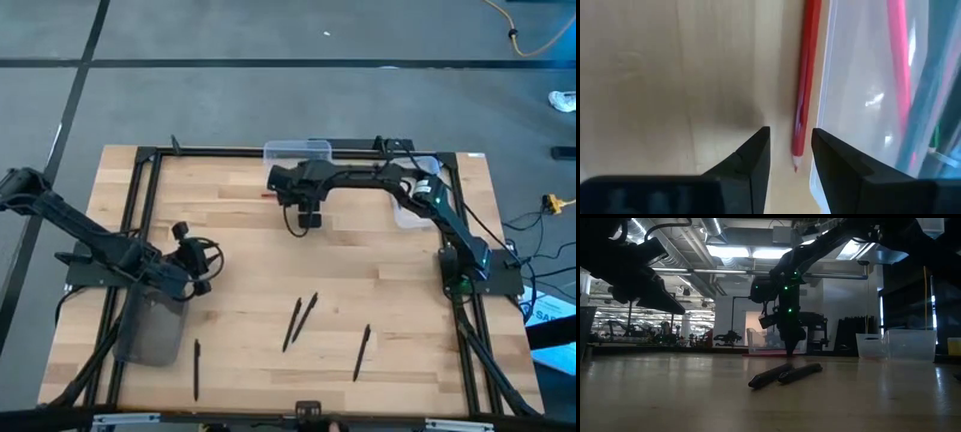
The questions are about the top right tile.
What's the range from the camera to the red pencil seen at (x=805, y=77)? 10.9 centimetres
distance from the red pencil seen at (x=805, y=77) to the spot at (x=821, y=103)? 2.8 centimetres
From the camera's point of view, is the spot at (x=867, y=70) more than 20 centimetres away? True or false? false
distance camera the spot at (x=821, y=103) 12.8 centimetres
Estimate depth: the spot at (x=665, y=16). 7.6 centimetres
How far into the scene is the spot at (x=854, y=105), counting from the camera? 14.0 centimetres
